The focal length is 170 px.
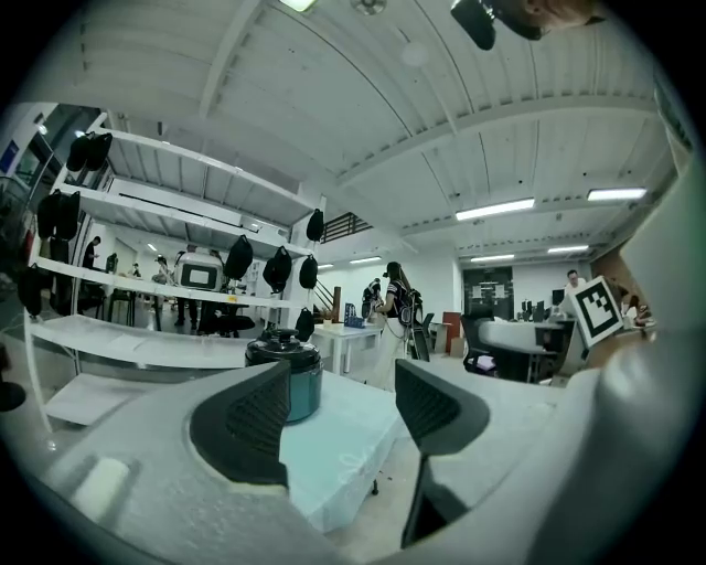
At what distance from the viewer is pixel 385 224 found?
329.9 centimetres

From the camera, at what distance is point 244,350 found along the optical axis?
1105 millimetres

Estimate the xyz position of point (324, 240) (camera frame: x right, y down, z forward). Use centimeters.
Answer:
(-78.4, -138.7, 562.1)

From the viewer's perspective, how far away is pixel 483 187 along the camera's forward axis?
1953mm

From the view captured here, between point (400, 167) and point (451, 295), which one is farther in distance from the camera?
point (451, 295)

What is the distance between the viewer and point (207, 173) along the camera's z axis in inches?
34.08

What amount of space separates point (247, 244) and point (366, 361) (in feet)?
8.99

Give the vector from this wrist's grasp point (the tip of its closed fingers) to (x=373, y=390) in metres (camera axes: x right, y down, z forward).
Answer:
(0.110, 0.452, 0.570)

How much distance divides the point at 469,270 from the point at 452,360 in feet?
12.53

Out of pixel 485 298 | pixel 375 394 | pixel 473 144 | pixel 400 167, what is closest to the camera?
pixel 375 394

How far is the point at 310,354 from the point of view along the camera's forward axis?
0.48m

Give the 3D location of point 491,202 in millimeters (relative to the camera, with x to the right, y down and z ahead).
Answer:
(2515, -1363, 2228)

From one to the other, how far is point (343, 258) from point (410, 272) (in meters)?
2.48

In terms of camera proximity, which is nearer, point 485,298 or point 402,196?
point 402,196

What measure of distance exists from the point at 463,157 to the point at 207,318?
11.602 ft

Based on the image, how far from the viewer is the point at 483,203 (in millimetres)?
2316

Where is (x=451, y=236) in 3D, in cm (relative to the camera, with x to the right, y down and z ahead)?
(264.3, -110.8, 377.1)

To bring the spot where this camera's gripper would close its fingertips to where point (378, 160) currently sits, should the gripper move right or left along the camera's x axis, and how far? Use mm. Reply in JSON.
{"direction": "right", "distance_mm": 372}

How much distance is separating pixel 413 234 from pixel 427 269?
52.31 inches

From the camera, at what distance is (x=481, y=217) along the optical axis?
7.539 ft

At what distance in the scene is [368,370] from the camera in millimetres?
2472

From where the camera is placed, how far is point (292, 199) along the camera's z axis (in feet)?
4.01

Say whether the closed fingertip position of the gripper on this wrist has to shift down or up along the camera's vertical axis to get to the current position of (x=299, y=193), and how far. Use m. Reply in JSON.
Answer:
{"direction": "up", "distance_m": 1.149}

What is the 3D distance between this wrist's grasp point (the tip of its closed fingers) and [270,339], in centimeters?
50.4

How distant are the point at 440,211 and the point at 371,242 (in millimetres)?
2331

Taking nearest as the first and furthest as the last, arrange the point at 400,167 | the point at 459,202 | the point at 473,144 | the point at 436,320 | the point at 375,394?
the point at 375,394
the point at 473,144
the point at 400,167
the point at 459,202
the point at 436,320
